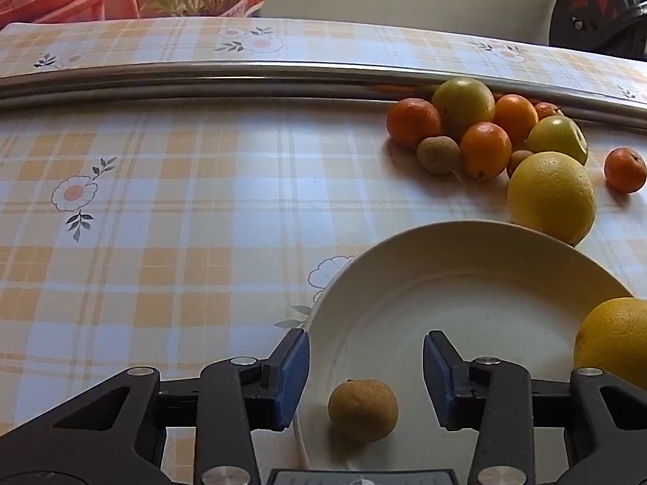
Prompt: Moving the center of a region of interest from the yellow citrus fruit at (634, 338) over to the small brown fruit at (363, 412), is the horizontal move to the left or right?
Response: left

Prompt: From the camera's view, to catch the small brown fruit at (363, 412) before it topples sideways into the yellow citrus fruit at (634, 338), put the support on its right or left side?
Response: right

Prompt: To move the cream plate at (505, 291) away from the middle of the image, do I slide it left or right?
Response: right

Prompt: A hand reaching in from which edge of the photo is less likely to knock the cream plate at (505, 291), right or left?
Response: left

